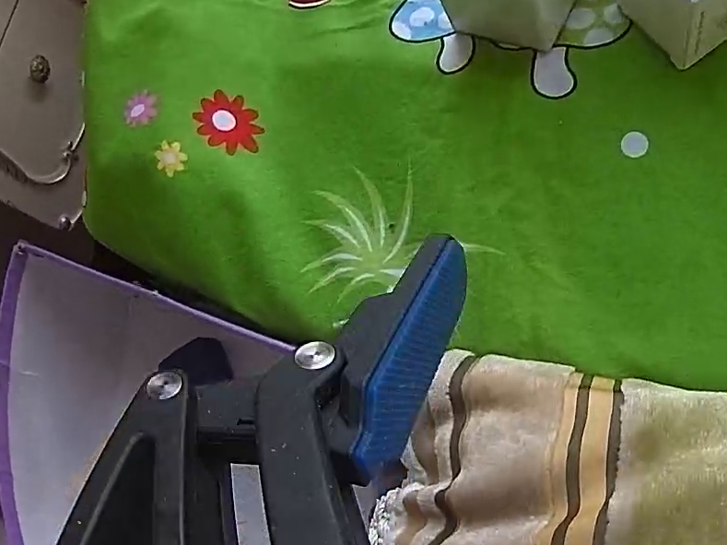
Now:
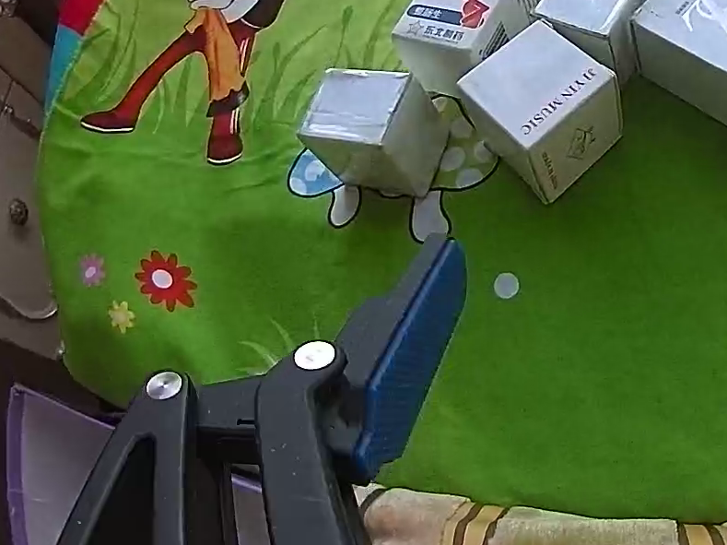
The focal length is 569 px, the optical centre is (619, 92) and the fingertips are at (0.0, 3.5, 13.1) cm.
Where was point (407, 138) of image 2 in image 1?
out of view
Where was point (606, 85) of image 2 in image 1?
out of view
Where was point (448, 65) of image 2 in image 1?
out of view
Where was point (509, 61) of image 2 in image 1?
out of view
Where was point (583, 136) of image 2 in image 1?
out of view
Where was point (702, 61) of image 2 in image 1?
out of view
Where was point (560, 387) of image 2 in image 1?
[683, 252]
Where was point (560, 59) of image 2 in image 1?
out of view
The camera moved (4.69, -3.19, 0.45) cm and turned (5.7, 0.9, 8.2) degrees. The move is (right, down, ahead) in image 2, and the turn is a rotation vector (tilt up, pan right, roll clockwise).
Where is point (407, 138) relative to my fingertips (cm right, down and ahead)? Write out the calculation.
Same point in image 1: out of view, so can't triangulate
Depth by eye ≈ 20.2 cm
Right of the camera ≈ -8.0 cm
Down from the camera ≈ 1.7 cm
Offset = (right, down, depth) - fingertips = (-8.0, 1.7, 20.2) - (0.0, 3.5, 13.1) = (-8.0, -1.8, 7.1) cm
Would closing now pinch that exact spot? no
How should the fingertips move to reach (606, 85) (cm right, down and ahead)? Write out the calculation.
Same point in image 1: out of view, so can't triangulate
Depth by eye ≈ 19.0 cm
Right of the camera = (x - centre x) * depth / focal length = (606 - 619) * 19.0 / 569 = -0.4 cm
Down from the camera = (y - centre y) * depth / focal length = (85 - 92) * 19.0 / 569 = -0.2 cm
Offset = (right, down, depth) - fingertips = (-0.4, -0.2, 19.0) - (0.0, 3.5, 13.1) = (-0.4, -3.7, 5.9) cm
Would closing now pinch that exact spot? no
